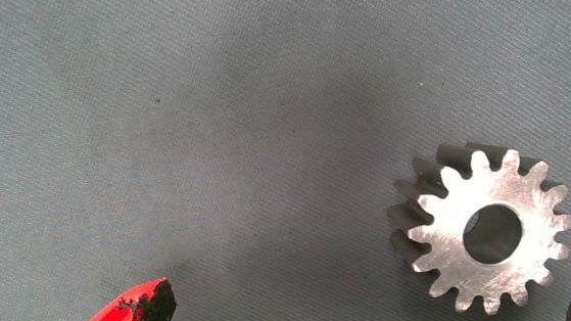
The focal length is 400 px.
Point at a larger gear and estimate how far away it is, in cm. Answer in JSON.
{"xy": [480, 222], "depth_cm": 12.1}
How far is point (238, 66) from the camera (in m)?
0.107
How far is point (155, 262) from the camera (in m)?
0.117
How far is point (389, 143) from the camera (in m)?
0.115
